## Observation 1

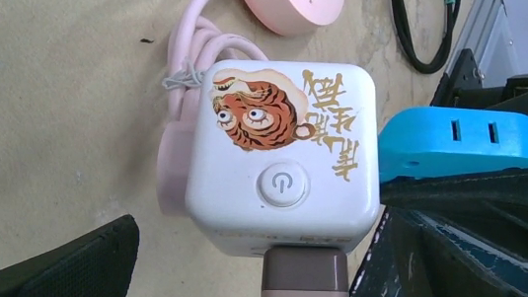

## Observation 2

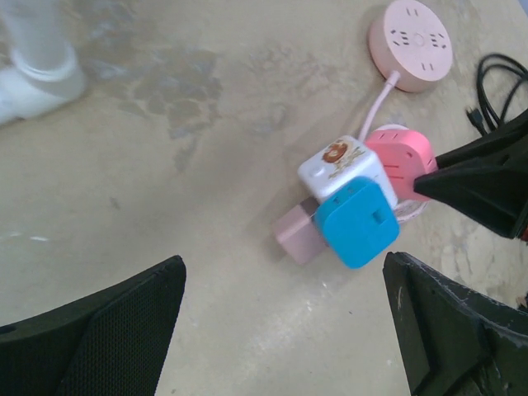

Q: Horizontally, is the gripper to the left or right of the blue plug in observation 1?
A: left
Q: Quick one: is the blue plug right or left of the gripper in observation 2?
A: right
